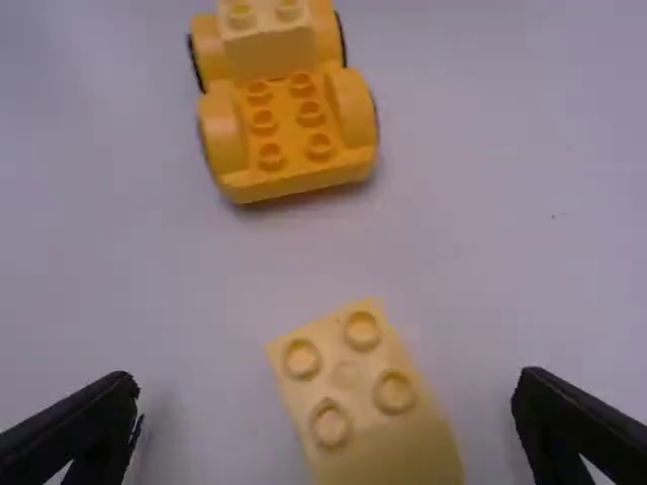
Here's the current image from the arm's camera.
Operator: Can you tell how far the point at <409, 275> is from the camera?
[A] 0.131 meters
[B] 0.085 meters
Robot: [A] 0.131 meters
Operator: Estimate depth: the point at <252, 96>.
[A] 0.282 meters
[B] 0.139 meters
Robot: [B] 0.139 meters
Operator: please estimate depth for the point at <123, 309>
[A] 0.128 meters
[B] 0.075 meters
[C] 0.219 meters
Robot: [A] 0.128 meters
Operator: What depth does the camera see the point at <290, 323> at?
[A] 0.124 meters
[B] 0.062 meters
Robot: [A] 0.124 meters
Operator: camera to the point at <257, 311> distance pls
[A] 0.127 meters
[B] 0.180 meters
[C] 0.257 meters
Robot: [A] 0.127 meters
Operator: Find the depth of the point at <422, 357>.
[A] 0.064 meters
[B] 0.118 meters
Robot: [B] 0.118 meters
